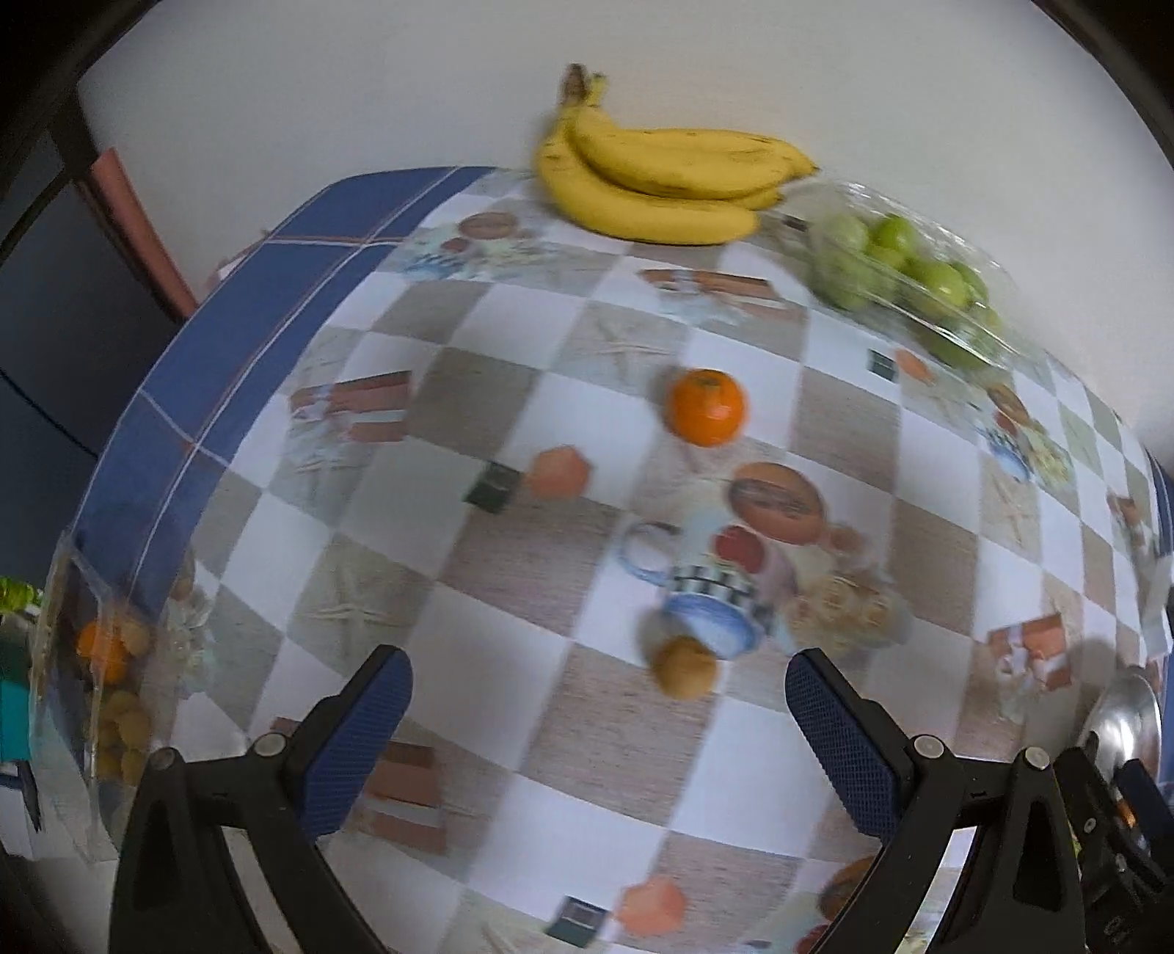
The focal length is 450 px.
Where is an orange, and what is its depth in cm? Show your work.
Pixel: (706, 408)
Edge pixels: (663, 408), (748, 408)
Size in pixels = 748 − 663 = 85 px
Real size ≈ 3.9 cm
Distance = focal length × real size ÷ size in pixels = 450 × 3.9 ÷ 85 = 20.6 cm
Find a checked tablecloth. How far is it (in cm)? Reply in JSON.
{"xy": [456, 412], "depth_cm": 22.8}
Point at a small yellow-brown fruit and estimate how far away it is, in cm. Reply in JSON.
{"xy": [684, 665], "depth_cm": 15.8}
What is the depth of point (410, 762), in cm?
16.2
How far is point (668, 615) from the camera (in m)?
0.185
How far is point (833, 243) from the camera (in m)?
0.214
